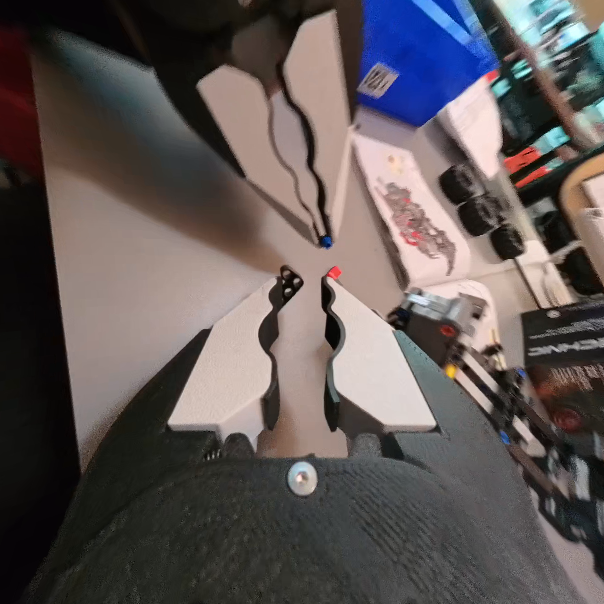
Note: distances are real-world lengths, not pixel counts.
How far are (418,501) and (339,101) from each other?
0.152 metres

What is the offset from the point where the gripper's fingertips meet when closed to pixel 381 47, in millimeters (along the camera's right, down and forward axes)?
(84, -254, 115)

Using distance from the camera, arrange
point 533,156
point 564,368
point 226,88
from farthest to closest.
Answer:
point 533,156 > point 564,368 > point 226,88

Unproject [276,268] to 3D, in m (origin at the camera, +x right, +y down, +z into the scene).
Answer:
(-0.019, -0.025, 0.191)

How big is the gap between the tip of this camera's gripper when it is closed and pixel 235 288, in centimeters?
4.8

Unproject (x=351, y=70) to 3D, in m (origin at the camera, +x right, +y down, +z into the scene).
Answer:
(0.023, -0.105, 0.115)

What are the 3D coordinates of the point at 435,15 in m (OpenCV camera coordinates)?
(0.130, -0.280, 0.248)

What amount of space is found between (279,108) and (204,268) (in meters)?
0.197

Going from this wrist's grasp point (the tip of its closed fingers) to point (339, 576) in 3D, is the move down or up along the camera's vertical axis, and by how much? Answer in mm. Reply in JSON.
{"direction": "down", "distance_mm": 56}

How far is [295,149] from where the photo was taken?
9.62 inches

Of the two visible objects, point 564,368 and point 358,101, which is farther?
point 358,101

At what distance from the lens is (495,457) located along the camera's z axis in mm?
57

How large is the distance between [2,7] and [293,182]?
0.186 meters

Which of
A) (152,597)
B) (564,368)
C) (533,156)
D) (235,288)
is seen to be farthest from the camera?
(533,156)

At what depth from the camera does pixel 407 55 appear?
11.11 inches

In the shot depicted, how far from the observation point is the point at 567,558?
0.798 ft

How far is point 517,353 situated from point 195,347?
0.406 meters

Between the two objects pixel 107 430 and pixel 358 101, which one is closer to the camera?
pixel 107 430

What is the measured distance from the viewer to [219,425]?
0.206 feet

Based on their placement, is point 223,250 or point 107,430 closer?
point 107,430

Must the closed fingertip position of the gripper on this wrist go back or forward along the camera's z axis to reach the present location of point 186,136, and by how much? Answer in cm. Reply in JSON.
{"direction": "forward", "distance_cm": 3.5}

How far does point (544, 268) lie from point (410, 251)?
1.332 ft

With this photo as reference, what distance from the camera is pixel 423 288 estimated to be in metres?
0.265

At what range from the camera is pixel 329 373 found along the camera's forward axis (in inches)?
3.03

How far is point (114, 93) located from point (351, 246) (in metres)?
0.205

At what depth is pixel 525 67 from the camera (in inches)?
53.15

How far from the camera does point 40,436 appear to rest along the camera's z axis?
107 millimetres
